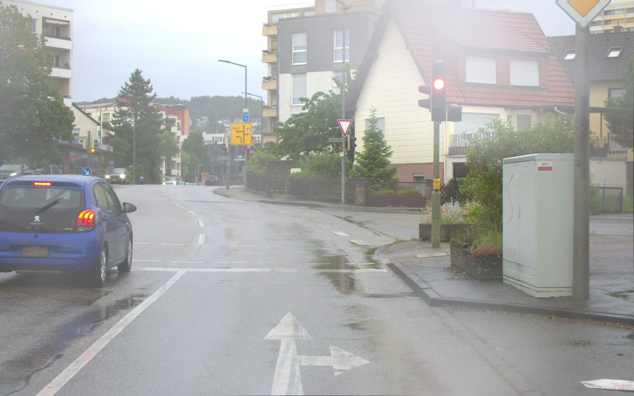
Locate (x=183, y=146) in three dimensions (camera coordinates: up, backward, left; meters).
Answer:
(3.21, -77.41, 8.97)

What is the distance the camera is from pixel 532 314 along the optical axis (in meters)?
11.4

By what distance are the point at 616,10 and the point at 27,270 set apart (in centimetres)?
787

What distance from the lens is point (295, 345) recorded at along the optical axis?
9.92 m

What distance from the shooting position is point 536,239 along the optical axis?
12.3 metres

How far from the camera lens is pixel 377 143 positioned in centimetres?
4766

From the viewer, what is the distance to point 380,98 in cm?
5307

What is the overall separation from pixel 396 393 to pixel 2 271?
7840 mm

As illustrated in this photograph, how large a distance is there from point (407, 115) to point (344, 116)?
246 inches

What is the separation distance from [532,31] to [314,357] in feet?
151

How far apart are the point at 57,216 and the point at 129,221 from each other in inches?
35.1

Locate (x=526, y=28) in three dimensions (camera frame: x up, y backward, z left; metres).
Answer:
(7.74, -53.22, -9.93)

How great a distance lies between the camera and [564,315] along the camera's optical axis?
1125 centimetres

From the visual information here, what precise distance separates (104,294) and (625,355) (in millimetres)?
7210

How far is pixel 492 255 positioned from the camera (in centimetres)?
1385

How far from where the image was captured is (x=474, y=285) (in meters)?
13.9

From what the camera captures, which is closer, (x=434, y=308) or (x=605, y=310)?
(x=605, y=310)

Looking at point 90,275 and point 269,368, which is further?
point 90,275

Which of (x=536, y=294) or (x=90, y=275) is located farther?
(x=90, y=275)

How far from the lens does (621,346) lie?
9.57 m

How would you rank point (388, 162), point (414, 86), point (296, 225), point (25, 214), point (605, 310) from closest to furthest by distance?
point (605, 310) → point (25, 214) → point (388, 162) → point (414, 86) → point (296, 225)

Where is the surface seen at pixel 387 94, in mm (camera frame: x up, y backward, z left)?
(4603, -52592, -3391)

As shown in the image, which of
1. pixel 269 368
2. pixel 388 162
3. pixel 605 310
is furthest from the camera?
pixel 388 162
